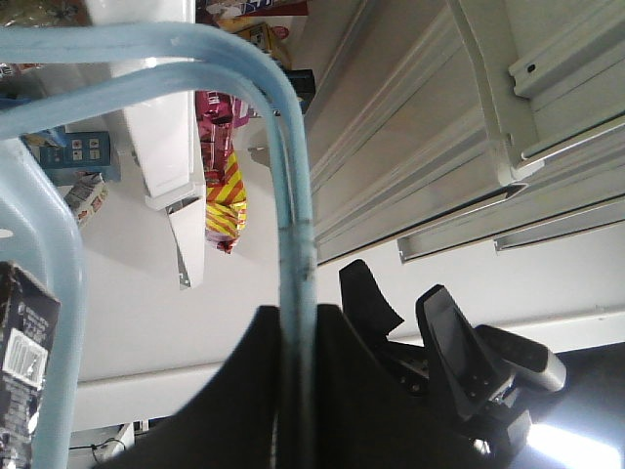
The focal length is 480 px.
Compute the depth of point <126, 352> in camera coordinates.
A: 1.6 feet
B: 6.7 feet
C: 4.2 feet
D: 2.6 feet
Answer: C: 4.2 feet
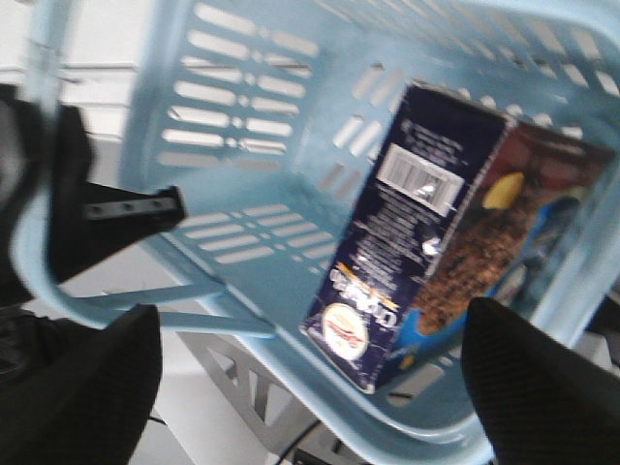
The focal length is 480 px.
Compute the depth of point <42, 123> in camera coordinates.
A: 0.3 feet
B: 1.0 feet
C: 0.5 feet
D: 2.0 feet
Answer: C: 0.5 feet
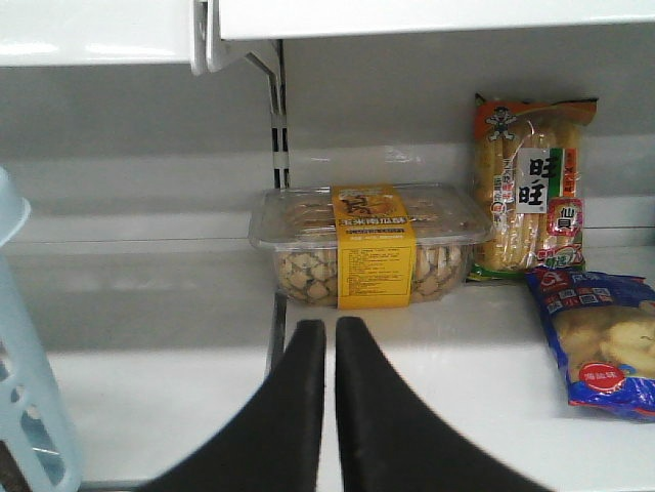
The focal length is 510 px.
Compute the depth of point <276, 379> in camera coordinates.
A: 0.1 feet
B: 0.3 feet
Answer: B: 0.3 feet
